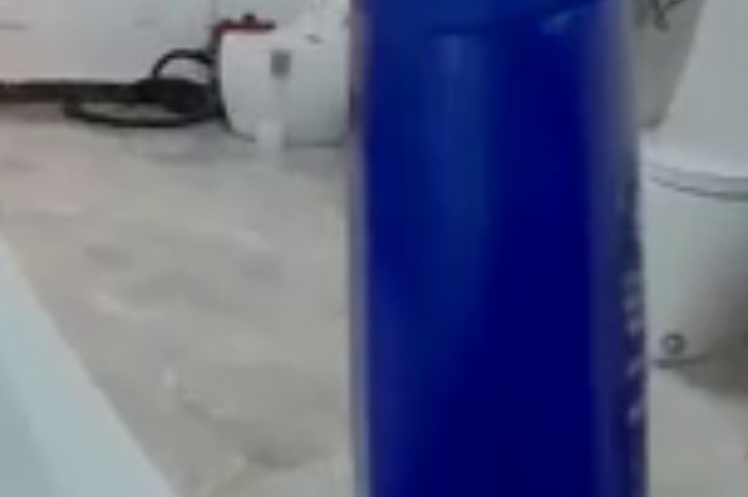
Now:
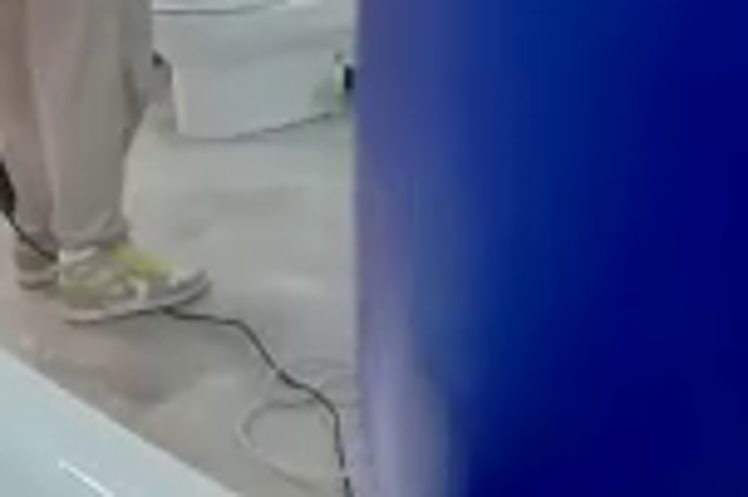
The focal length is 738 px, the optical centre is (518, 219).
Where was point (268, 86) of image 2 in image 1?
hidden
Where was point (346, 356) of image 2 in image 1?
hidden
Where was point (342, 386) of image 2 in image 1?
out of view
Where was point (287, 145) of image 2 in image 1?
hidden
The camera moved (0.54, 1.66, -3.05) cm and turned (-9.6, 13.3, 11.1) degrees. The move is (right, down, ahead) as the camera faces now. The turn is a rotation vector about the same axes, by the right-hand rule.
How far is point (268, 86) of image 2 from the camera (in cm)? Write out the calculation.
Same point in image 1: hidden, so can't triangulate
Estimated depth ≈ 222.1 cm
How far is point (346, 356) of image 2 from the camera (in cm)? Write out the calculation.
Same point in image 1: hidden, so can't triangulate
Estimated depth ≈ 124.7 cm
